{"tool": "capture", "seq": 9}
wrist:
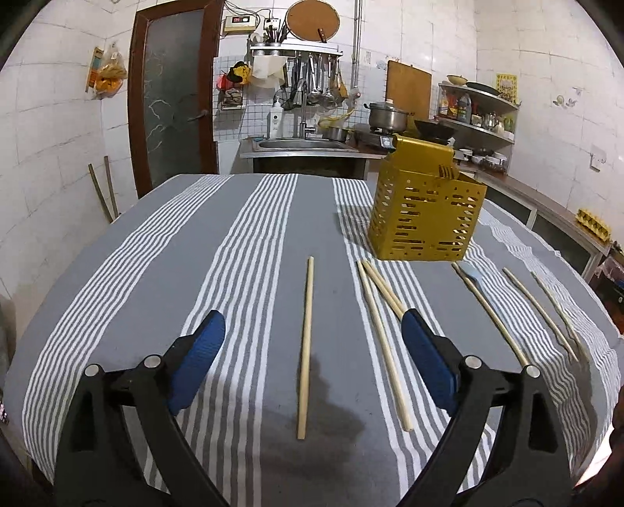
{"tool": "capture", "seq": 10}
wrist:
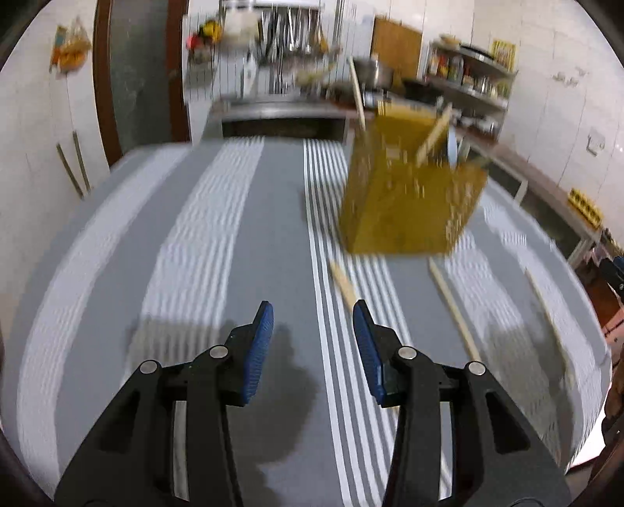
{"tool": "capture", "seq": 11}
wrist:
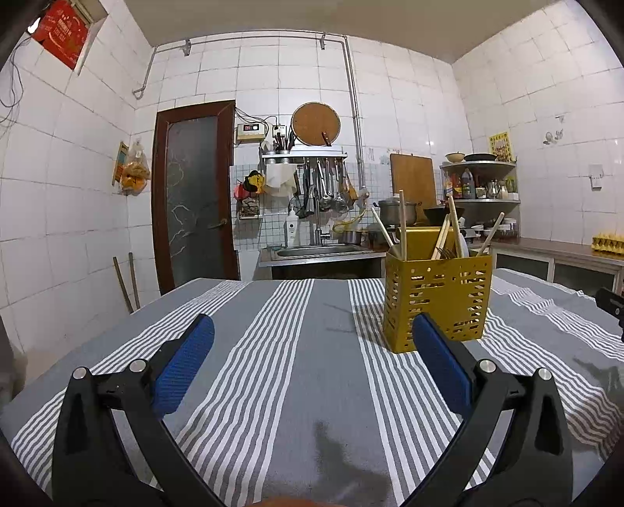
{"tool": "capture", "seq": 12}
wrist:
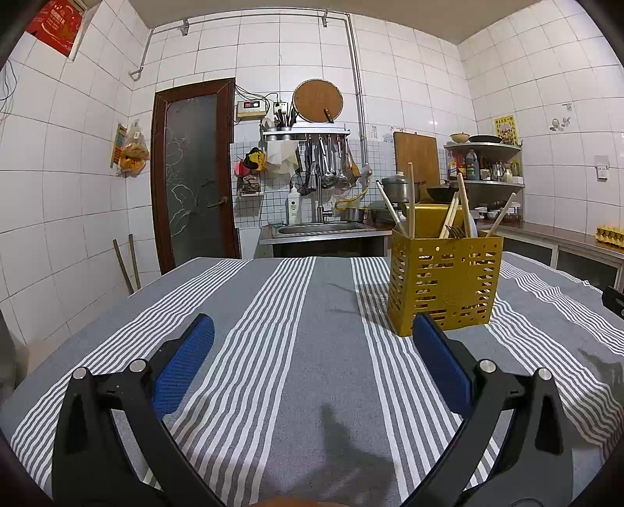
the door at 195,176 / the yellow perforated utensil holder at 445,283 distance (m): 1.677
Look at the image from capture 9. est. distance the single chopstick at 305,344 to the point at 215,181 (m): 0.496
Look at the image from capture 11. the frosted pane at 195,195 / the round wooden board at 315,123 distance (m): 1.018
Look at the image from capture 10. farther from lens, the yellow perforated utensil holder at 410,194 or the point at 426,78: point at 426,78
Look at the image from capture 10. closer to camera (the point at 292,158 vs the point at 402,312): point at 402,312
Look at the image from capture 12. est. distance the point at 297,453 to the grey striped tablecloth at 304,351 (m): 0.139
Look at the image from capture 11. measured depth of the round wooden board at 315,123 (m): 1.618
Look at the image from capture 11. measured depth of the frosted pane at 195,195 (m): 1.556
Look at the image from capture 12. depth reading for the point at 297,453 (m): 0.129
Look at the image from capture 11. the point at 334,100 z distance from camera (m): 1.644
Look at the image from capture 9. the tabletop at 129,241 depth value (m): 0.303
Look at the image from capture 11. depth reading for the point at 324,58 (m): 1.584
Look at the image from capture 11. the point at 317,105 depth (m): 1.602
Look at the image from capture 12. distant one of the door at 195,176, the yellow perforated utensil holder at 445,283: door
